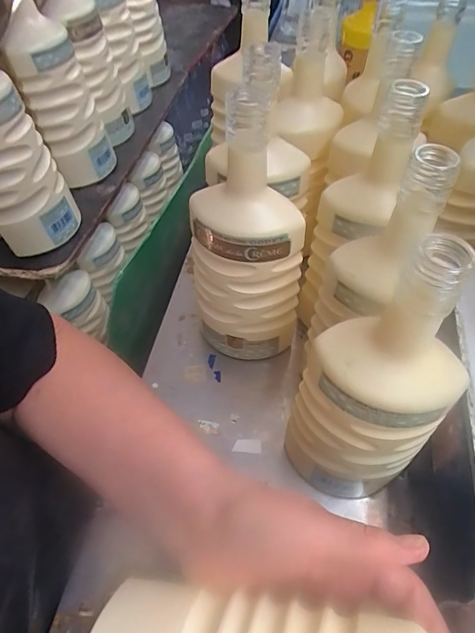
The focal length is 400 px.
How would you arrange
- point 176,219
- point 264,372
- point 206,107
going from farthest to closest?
point 206,107, point 176,219, point 264,372

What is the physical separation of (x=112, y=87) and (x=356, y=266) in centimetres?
53.4

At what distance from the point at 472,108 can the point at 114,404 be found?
46.5cm

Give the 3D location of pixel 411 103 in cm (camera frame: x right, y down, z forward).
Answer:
(12.4, -14.9, 28.9)

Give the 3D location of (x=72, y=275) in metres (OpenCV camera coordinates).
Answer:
(-0.246, -0.058, 0.640)

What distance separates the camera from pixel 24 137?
1.535ft

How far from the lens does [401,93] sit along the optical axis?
299 millimetres

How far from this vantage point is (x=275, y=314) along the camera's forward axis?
0.398 m

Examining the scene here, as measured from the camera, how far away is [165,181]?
2.983 ft

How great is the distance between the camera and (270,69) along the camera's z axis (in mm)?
330

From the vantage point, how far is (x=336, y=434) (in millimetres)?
269

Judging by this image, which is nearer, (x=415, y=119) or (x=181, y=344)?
(x=415, y=119)

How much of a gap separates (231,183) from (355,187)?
0.370 ft

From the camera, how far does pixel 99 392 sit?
289 millimetres

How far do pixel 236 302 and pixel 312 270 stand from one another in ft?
0.321

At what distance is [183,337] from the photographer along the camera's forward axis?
1.540ft

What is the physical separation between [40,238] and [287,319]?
0.324 meters

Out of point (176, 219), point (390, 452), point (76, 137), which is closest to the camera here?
point (390, 452)

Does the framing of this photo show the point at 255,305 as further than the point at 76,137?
No

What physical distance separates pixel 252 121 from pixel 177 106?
0.987 meters

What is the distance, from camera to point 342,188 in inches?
14.23

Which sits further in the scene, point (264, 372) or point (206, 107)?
point (206, 107)

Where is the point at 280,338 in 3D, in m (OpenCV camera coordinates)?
(0.049, 0.026, 0.434)
